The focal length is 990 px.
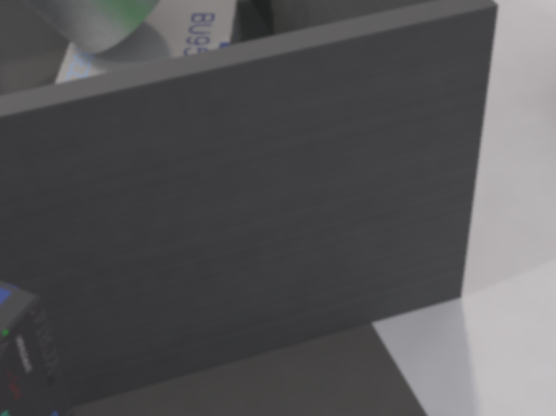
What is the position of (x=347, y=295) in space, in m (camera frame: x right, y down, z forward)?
(0.033, 0.042, 0.476)

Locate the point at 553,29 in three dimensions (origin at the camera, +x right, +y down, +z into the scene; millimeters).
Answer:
(189, -123, 685)

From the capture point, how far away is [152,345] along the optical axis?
454mm

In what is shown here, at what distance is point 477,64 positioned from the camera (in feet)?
1.34

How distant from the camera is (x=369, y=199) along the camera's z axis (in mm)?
439

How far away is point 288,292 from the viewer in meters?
0.46

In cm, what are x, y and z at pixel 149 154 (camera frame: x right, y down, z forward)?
(-5.0, -2.1, 38.3)

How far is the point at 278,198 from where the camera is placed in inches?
16.55

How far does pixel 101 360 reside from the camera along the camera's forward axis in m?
0.45

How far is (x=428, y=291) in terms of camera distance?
49.4cm

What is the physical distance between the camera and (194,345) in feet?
1.52

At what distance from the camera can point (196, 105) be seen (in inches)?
14.77
